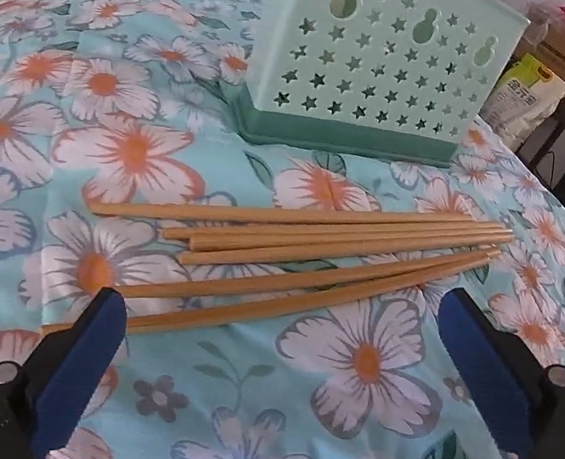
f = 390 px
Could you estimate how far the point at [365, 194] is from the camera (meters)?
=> 0.229 m
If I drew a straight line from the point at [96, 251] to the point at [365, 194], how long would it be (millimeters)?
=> 154 mm
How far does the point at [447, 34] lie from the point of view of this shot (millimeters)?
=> 211 mm
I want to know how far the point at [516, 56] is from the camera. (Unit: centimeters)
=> 141.8 cm
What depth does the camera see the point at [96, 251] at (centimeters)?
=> 14.4 cm
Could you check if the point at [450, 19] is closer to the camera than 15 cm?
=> no
